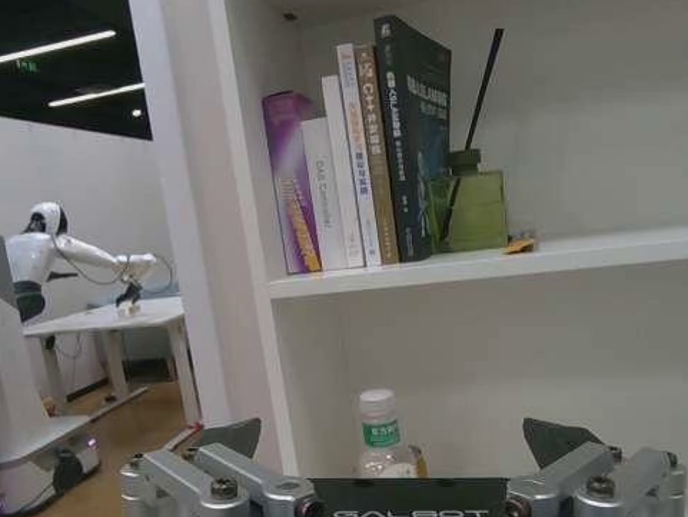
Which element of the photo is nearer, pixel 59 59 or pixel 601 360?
pixel 601 360

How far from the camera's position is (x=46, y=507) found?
8.509ft

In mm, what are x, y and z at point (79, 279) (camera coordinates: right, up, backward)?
(-2130, -178, -4586)

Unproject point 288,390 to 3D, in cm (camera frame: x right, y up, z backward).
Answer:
(-6.3, -14.9, -63.0)

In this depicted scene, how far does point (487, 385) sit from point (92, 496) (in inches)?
98.97

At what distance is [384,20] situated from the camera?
60.2cm

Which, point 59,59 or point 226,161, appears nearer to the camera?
point 226,161

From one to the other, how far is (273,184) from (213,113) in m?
0.281

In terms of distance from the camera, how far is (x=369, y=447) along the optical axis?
0.623 meters

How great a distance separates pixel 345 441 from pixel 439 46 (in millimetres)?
553

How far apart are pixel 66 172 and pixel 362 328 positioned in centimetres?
457.7

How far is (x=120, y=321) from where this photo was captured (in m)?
3.364

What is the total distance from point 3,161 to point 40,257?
1.758 m

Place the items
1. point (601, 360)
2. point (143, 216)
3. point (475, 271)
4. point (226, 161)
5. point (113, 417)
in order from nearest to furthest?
point (475, 271) < point (601, 360) < point (226, 161) < point (113, 417) < point (143, 216)

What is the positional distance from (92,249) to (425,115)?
2.781 meters

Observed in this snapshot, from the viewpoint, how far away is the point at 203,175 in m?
0.895

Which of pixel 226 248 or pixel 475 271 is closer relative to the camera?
pixel 475 271

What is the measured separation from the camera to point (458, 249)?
2.213 ft

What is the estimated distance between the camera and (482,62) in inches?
29.81

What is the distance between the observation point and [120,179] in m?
5.305

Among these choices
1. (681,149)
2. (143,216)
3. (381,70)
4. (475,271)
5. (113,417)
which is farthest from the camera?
(143,216)

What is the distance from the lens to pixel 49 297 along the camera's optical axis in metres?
4.275

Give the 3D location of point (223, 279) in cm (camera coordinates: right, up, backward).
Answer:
(-19.1, -3.5, -90.5)
